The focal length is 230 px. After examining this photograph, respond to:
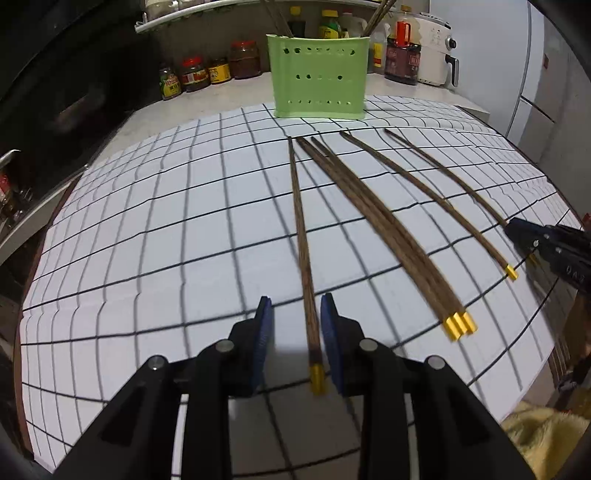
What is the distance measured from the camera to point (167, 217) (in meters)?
0.18

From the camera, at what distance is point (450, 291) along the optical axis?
0.408ft

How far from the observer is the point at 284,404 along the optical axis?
97 millimetres

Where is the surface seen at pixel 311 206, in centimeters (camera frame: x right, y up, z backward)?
(1.3, 3.4, -18.0)

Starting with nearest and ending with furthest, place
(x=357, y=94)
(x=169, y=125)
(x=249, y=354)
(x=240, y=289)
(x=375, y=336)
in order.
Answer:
(x=249, y=354) < (x=375, y=336) < (x=240, y=289) < (x=357, y=94) < (x=169, y=125)

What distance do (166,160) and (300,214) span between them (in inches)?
8.02

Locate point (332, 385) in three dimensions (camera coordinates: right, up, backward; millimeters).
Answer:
(19, -71, -102)

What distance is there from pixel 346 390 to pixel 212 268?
0.381ft

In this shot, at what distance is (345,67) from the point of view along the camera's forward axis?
0.753ft

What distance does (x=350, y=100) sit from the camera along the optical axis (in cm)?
27.2

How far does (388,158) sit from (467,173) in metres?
0.11

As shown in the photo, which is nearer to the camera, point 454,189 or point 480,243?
point 480,243

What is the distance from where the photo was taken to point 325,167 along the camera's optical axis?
0.21 m

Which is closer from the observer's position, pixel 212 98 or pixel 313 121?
pixel 313 121

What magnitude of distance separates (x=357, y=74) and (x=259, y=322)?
32.3 centimetres

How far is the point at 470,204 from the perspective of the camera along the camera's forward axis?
0.18 m

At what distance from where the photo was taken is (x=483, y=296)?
0.399 ft

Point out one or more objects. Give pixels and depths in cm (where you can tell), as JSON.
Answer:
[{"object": "single chopstick", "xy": [432, 193], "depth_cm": 18.2}, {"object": "yellow towel", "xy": [543, 443]}, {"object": "white grid mat", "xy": [148, 240], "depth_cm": 16.6}, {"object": "green perforated holder", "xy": [320, 78], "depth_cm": 24.8}]
